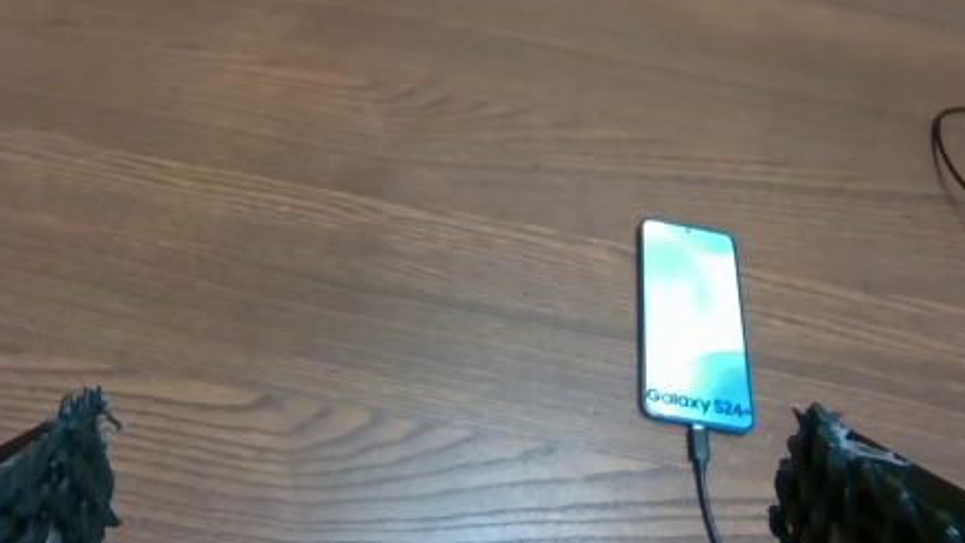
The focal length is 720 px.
1. The phone: how wide?
7.6 centimetres wide.
